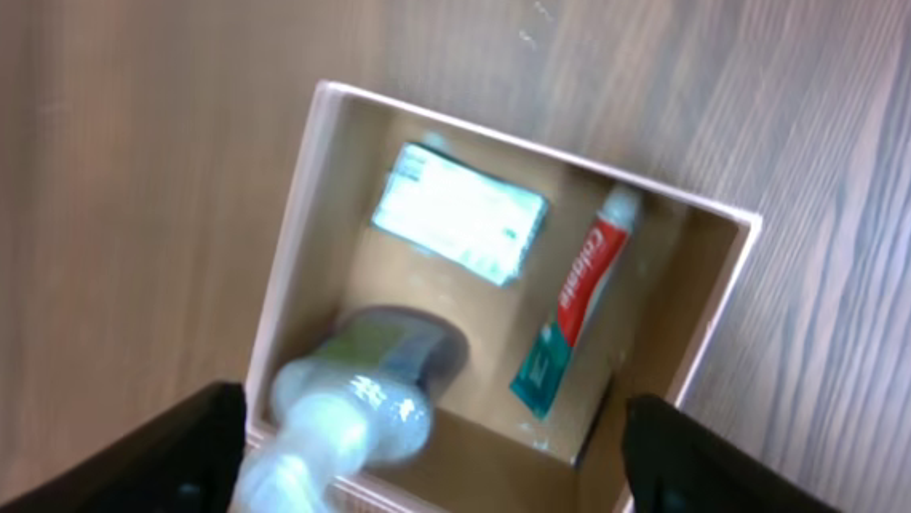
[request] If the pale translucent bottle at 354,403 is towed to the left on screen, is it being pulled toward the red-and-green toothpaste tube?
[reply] no
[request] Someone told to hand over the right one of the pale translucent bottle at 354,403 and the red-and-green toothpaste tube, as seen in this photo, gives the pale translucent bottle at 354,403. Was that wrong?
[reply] yes
